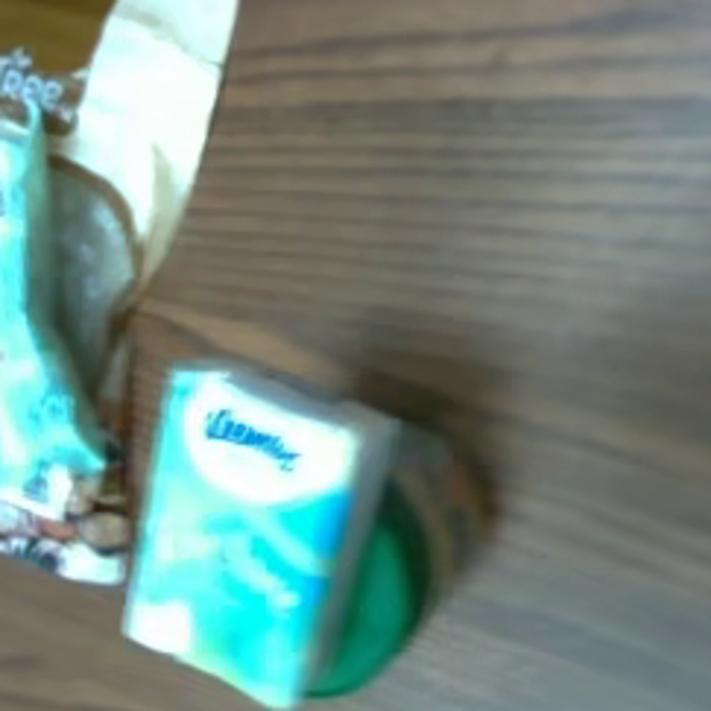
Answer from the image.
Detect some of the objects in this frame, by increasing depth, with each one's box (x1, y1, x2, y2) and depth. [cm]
light blue packet: [126, 366, 398, 711]; 22.1 cm
green lidded jar: [307, 424, 486, 699]; 26.9 cm

